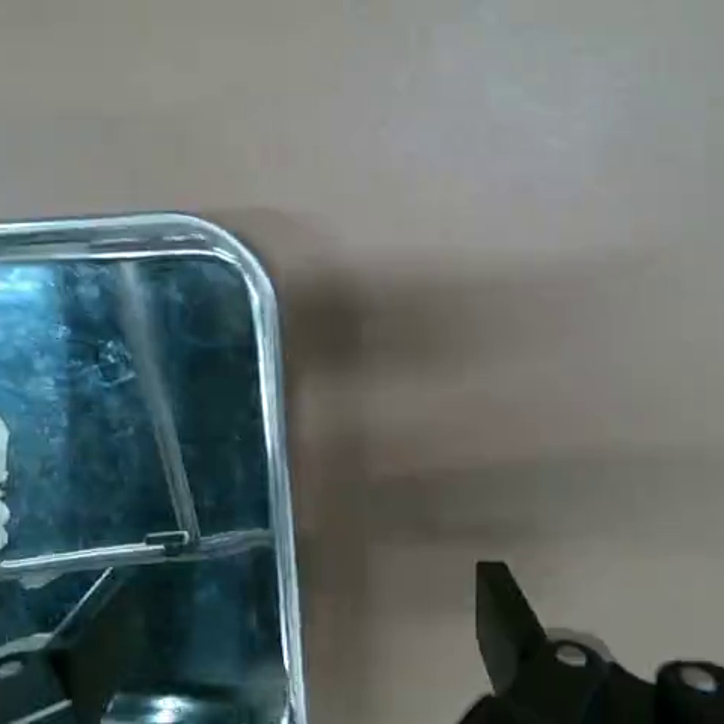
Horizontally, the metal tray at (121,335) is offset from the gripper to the left.
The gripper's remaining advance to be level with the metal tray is 2.9 cm.
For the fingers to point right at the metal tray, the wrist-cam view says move up.
